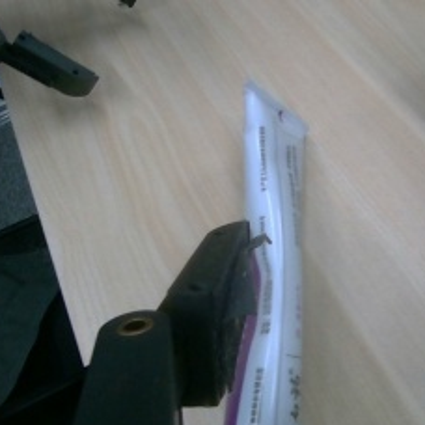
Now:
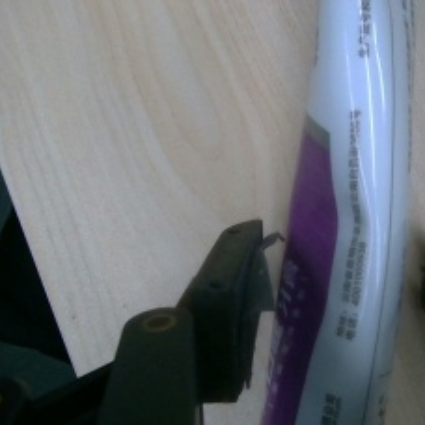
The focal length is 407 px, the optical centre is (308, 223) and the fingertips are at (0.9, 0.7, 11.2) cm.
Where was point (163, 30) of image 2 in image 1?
[164, 196]
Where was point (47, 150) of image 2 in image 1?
[91, 271]
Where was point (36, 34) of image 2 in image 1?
[89, 206]
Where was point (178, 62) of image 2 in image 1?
[173, 211]
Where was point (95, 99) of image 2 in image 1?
[123, 238]
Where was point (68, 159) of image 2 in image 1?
[103, 275]
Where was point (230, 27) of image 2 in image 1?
[203, 189]
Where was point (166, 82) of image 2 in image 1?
[166, 223]
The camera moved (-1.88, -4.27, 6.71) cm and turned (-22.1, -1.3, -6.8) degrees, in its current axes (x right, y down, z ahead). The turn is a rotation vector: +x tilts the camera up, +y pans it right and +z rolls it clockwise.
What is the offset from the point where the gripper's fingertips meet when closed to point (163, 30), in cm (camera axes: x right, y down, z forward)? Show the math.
In image 1: (164, 196)
Lens distortion: small
Without the rotation = (164, 196) rotated by (22.1, 1.3, 6.8) degrees = (173, 7)
Shift in y = 7 - 30 = -23 px
Pixels from centre = 7 - 223 = -216 px
Depth = (focal length × move down - pixels from centre × move ahead) / shift = (407 × (-4.27) - (-216) × 6.71) / (-23) = (-1737.89 - (-1449.36)) / (-23) = -288.53 / (-23) = 12.5 cm
Right of the camera = (x - centre x) × depth / focal length = (163 - 308) × 12.5 / 407 = -4.5 cm
Down from the camera = (y - centre y) × depth / focal length = (30 - 223) × 12.5 / 407 = -5.9 cm
From the fingertips = (right, down, depth) - fingertips = (-4.5, -5.9, 12.5) - (0.9, 0.7, 11.2) = (-5.4, -6.6, 1.3) cm
Would the fingertips close on that exact spot? no
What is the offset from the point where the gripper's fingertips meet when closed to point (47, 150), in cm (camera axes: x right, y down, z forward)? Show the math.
In image 1: (91, 271)
Lens distortion: small
Without the rotation = (91, 271) rotated by (22.1, 1.3, 6.8) degrees = (99, 85)
Shift in y = 85 - 150 = -65 px
Pixels from centre = 85 - 223 = -138 px
Depth = (focal length × move down - pixels from centre × move ahead) / shift = (407 × (-4.27) - (-138) × 6.71) / (-65) = (-1737.89 - (-925.98)) / (-65) = -811.91 / (-65) = 12.5 cm
Right of the camera = (x - centre x) × depth / focal length = (47 - 308) × 12.5 / 407 = -8.0 cm
Down from the camera = (y - centre y) × depth / focal length = (150 - 223) × 12.5 / 407 = -2.2 cm
From the fingertips = (right, down, depth) - fingertips = (-8.0, -2.2, 12.5) - (0.9, 0.7, 11.2) = (-8.9, -2.9, 1.3) cm
Would the fingertips close on that exact spot? no
